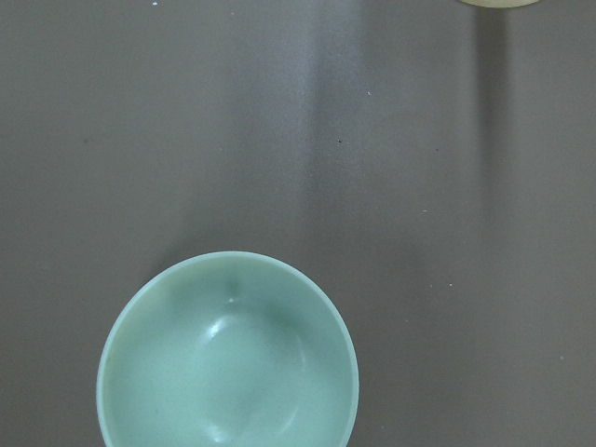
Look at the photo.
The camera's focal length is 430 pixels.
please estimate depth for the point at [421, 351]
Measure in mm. About 278 millimeters
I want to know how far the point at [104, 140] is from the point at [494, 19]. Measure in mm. About 307 millimeters
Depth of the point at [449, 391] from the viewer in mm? About 273 millimeters
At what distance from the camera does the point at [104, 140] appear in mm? About 310 millimeters
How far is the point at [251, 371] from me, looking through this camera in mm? About 273 millimeters
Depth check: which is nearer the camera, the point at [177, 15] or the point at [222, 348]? The point at [222, 348]
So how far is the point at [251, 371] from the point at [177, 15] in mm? About 269 millimeters
